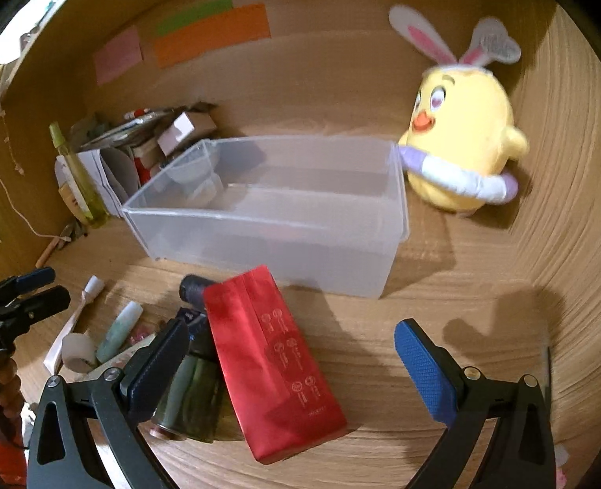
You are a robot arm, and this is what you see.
Operator: How far does the camera sit from the yellow chick plush seen at (x=461, y=150)? Use metres. Roughly is fine.
Robot: 0.18 meters.
Operator: How distant is the point at (x=406, y=346) from the green bottle seen at (x=189, y=398)? Use metres. Roughly is fine.
Robot: 0.12 meters.
Operator: How far does the camera sit from the point at (x=237, y=218)? Use metres. Roughly is fine.
Robot: 0.16 meters.
Operator: Which has the larger depth value, the green bottle seen at (x=189, y=398) or the point at (x=366, y=368)?
Robot: The point at (x=366, y=368).
Operator: Work out how far the red pouch seen at (x=271, y=358) is from the camera's viewpoint. Use metres. Roughly is fine.
Robot: 0.13 meters.
Operator: Hey, which is nearer the camera, the point at (x=330, y=276) or the point at (x=406, y=346)?
Robot: The point at (x=406, y=346).
